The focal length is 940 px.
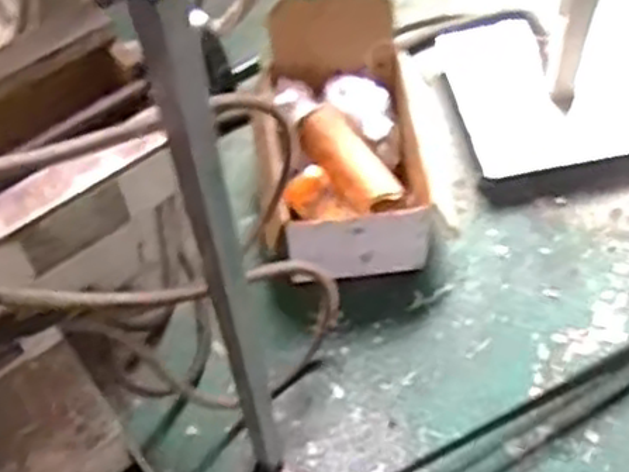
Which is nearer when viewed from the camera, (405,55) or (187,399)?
(187,399)

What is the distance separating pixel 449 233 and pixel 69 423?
0.76 meters

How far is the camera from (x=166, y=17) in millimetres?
701

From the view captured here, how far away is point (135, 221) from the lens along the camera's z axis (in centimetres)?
158.1

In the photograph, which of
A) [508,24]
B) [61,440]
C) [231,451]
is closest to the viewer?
[61,440]

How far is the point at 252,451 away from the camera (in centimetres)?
151.0

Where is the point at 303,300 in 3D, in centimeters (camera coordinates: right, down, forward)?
(-2.0, 11.6, 166.3)

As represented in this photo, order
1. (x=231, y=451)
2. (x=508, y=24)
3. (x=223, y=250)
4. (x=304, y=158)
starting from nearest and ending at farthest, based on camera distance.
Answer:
(x=223, y=250) < (x=231, y=451) < (x=304, y=158) < (x=508, y=24)

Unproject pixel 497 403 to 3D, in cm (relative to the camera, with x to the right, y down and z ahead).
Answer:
(31.0, 28.3, 156.4)

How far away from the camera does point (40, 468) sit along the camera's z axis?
132.1cm

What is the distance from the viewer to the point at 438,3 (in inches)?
82.09

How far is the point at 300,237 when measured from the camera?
1571mm

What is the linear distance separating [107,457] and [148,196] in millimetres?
437

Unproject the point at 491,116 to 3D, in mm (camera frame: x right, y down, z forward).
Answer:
(345, -231, 1847)

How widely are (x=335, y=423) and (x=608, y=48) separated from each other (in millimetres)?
973

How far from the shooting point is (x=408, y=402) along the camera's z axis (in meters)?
1.57

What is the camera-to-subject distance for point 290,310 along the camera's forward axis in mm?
1665

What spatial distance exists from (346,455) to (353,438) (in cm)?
3.2

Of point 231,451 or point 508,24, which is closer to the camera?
point 231,451

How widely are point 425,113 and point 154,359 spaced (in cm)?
68.1

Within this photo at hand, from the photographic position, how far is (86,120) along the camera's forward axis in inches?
44.50

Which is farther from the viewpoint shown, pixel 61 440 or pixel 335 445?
pixel 335 445

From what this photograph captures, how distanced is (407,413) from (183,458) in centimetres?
38.1
